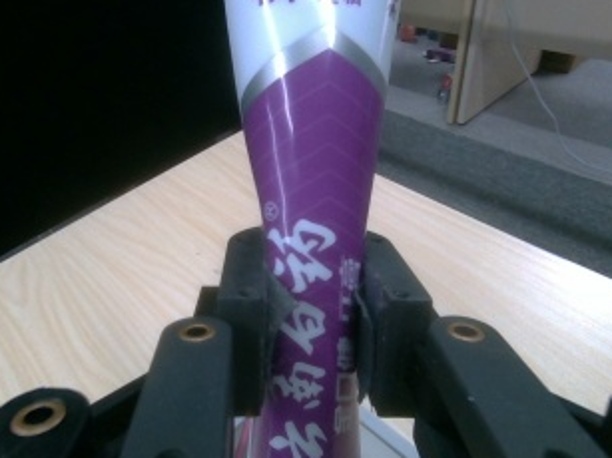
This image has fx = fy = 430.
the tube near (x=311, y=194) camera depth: 8 centimeters
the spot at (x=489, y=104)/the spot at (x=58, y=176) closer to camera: the spot at (x=58, y=176)
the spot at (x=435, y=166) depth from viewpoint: 165 centimeters
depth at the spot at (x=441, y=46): 229 centimeters
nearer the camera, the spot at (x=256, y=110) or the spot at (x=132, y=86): the spot at (x=256, y=110)
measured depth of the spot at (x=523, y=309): 35 centimeters
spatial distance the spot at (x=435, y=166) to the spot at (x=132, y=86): 131 centimeters
